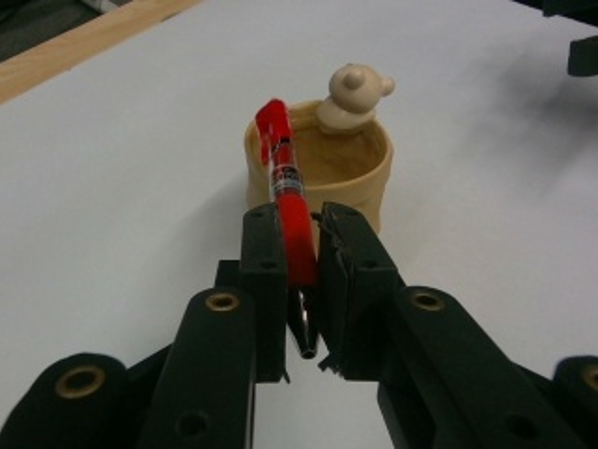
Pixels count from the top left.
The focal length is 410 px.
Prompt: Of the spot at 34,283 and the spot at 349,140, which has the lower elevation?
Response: The spot at 34,283

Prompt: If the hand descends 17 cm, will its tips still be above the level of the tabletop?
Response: Nope

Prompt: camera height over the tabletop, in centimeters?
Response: 22.5 cm

